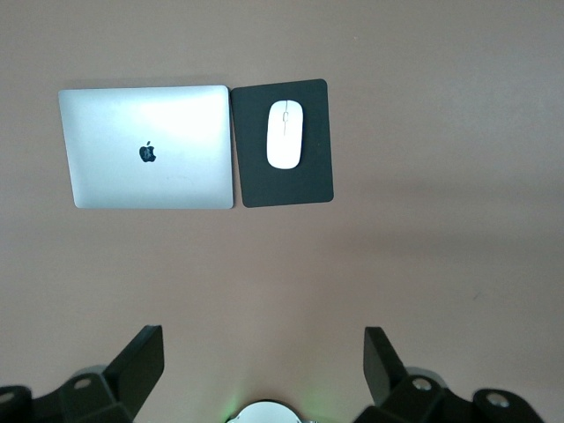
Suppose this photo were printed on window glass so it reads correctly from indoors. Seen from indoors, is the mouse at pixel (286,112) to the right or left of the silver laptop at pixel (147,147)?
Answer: right
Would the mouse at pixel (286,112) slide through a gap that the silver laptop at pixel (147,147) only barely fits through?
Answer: yes
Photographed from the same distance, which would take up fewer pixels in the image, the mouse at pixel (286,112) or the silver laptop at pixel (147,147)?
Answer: the mouse
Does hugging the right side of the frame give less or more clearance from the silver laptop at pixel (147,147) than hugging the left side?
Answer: more
